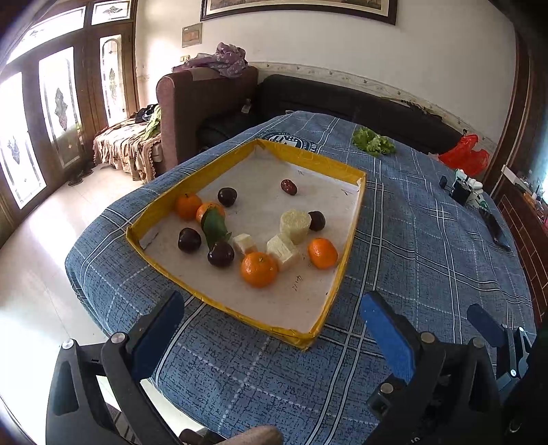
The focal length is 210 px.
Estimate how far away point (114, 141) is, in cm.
149.7
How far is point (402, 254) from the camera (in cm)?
26.6
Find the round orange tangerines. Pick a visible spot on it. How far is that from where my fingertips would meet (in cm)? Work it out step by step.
Where the fingertips would meet: at (272, 285), depth ~ 13.1 cm
Round orange tangerines: at (259, 269), depth ~ 19.7 cm
Forward = object depth - fingertip depth = 19.7 - 13.1 = 6.6 cm
Right of the fingertips ~ -1.3 cm
Down from the fingertips ~ 0.3 cm
Total distance = sqrt(forward**2 + right**2 + down**2) = sqrt(6.6**2 + (-1.3)**2 + 0.3**2) = 6.7 cm
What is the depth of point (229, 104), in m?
1.395
